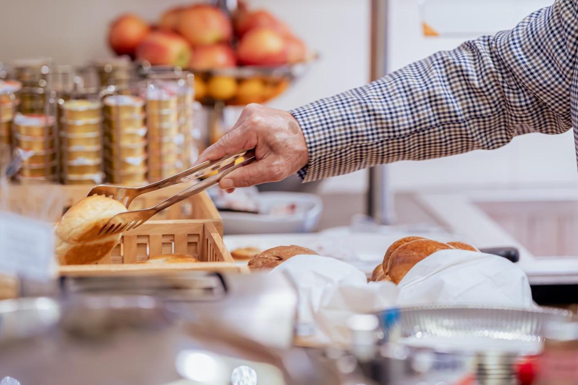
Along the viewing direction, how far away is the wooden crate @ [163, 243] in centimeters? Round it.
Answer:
about 144 centimetres
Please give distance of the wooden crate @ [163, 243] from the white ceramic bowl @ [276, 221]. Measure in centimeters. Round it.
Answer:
about 84 centimetres
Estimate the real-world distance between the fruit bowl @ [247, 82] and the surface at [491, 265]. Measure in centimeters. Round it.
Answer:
about 144 centimetres
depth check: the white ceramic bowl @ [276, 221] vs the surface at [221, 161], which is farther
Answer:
the white ceramic bowl @ [276, 221]
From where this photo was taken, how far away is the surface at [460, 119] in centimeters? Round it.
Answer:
about 170 centimetres
